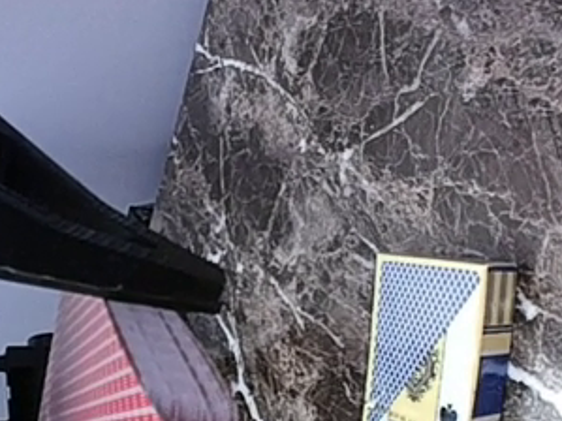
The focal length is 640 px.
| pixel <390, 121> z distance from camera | 313 millimetres. |
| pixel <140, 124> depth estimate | 578 millimetres. |
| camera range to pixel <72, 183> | 139 millimetres. |
